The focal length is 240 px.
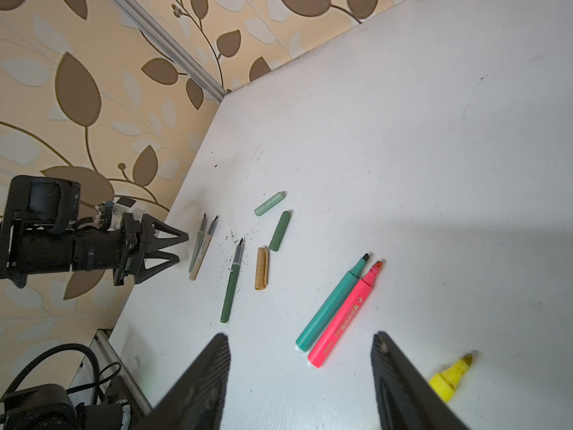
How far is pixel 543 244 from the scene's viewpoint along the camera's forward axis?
0.588 ft

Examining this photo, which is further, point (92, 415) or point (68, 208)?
point (92, 415)

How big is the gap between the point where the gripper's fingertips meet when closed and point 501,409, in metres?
0.176

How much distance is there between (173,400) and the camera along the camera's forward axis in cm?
6.6

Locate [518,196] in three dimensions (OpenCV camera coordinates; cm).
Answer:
(20.3, -1.5, 20.1)

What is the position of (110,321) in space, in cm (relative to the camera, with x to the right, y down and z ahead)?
(-45.8, 25.9, 65.5)

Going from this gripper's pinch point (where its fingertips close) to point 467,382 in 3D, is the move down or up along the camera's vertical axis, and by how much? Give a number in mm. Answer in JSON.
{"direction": "down", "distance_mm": 69}

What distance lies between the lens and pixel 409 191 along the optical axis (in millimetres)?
265

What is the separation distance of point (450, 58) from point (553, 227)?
0.232m

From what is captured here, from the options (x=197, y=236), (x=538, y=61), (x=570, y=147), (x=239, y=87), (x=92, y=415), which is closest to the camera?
(x=570, y=147)

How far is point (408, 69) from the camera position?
338 mm

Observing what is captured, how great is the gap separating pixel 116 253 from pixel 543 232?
20.52 inches

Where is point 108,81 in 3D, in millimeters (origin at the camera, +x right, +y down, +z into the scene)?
(-447, -314, 621)

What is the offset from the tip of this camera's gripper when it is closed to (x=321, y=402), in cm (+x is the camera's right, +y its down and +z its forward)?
(3.0, 12.2, 14.1)

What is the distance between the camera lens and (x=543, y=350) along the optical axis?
16.0 centimetres

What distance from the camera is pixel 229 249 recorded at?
1.415ft

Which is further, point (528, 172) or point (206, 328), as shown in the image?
point (206, 328)

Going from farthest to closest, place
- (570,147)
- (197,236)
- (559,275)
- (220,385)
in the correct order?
1. (197,236)
2. (570,147)
3. (559,275)
4. (220,385)

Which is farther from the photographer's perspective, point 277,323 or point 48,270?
point 48,270

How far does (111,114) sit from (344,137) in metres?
0.611

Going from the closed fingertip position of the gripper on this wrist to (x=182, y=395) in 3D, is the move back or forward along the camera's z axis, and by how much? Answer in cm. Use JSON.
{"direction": "back", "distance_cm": 2.8}

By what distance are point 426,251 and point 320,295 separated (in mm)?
123

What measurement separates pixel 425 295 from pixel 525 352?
7.0 cm

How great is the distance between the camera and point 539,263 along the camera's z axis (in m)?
0.177

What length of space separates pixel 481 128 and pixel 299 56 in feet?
1.542

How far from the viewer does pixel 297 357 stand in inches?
10.67

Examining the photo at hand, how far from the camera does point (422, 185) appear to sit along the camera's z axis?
0.845 feet
